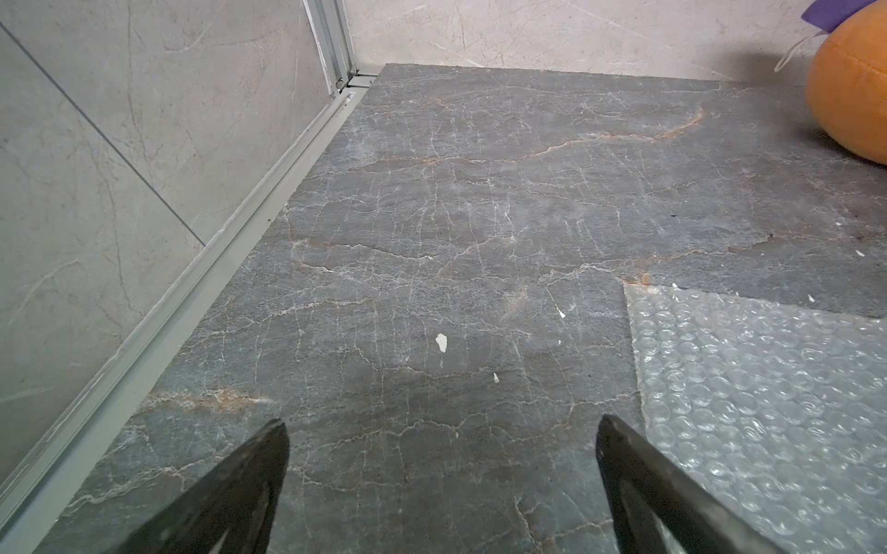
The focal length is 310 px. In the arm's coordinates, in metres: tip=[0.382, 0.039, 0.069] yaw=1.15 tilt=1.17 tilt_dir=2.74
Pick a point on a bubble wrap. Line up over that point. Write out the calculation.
Bubble wrap: pixel (762, 379)
Going straight down, the gripper lands at: (448, 476)
Gap right in the image ≈ 0.157 m
Gap up in the image ≈ 0.036 m
Image right, in the arm's axes = (cos(yaw), sin(yaw)) = (cos(1.15), sin(1.15)) = (0.408, 0.913)
Image up, in the arm's axes = (-sin(yaw), cos(yaw)) = (-0.913, 0.408)
Move = gap right × image right + gap up × image up = 0.157 × (0.408, 0.913) + 0.036 × (-0.913, 0.408) = (0.031, 0.158) m
New position = tip + move = (0.382, 0.039) + (0.031, 0.158) = (0.413, 0.197) m
Distance to move = √(0.031² + 0.158²) = 0.161 m
Lined up before moving (within 0.02 m)? 0.161 ≥ 0.02, so no
